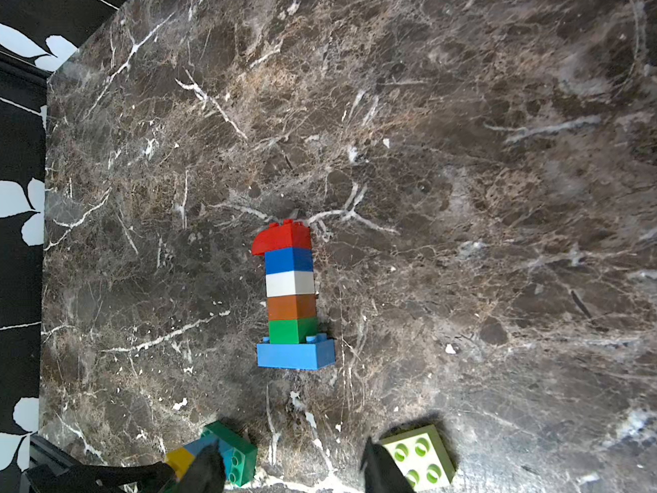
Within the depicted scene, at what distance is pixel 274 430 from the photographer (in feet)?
1.056

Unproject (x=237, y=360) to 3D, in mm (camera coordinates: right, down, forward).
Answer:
(-100, 116, 353)

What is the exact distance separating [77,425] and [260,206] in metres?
0.517

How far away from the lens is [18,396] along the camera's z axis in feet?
2.017

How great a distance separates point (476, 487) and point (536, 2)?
0.997ft

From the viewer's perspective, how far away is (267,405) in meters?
0.329

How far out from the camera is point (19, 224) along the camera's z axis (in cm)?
64.6

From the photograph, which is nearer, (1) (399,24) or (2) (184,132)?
(1) (399,24)

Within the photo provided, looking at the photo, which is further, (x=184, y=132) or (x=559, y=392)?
(x=184, y=132)

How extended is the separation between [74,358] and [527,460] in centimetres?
66.2

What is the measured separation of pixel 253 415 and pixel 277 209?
0.652 feet

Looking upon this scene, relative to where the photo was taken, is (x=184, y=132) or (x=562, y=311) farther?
(x=184, y=132)

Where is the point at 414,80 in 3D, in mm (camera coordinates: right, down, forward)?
(65, -121, 284)

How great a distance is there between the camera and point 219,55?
40.4 centimetres

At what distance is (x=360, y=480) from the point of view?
0.907ft

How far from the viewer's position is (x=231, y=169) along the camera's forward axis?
379 millimetres

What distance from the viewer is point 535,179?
0.783ft

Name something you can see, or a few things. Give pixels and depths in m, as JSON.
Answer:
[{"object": "cream square brick", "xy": [418, 456], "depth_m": 0.237}]
